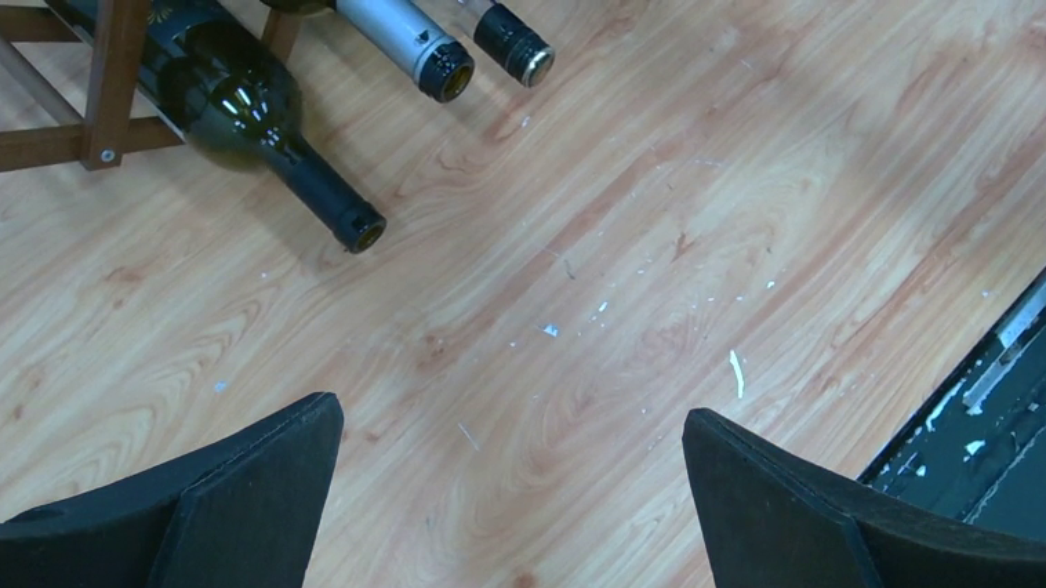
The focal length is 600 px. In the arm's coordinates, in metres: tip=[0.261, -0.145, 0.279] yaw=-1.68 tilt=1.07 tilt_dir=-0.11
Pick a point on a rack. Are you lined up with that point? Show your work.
Rack: pixel (94, 137)
Spot straight below the gripper: (506, 440)
Offset right in the image ≈ -0.234 m
Offset up in the image ≈ 0.156 m
Image right, in the arm's axes = (cos(yaw), sin(yaw)) = (cos(-1.68), sin(-1.68)) = (-0.109, -0.994)
Image up, in the arm's axes = (-sin(yaw), cos(yaw)) = (0.994, -0.109)
Move = offset right · image right + offset up · image up = -0.234 · (-0.109, -0.994) + 0.156 · (0.994, -0.109) = (0.181, 0.216) m
Goal = tip + move = (0.261, -0.145) + (0.181, 0.216) = (0.442, 0.071) m
Distance to move = √(0.181² + 0.216²) = 0.282 m
Lined up (within 0.02 m)? 0.282 ≥ 0.02, so no
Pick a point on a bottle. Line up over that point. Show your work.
Bottle: pixel (220, 86)
Spot straight below the gripper: (506, 440)
Offset right in the image ≈ -0.169 m
Offset up in the image ≈ 0.190 m
Image right, in the arm's axes = (cos(yaw), sin(yaw)) = (cos(-1.68), sin(-1.68)) = (-0.109, -0.994)
Image up, in the arm's axes = (-sin(yaw), cos(yaw)) = (0.994, -0.109)
Move = offset right · image right + offset up · image up = -0.169 · (-0.109, -0.994) + 0.190 · (0.994, -0.109) = (0.207, 0.147) m
Goal = tip + move = (0.261, -0.145) + (0.207, 0.147) = (0.468, 0.002) m
Distance to move = √(0.207² + 0.147²) = 0.254 m
Already lined up (within 0.02 m)? 0.254 ≥ 0.02, so no
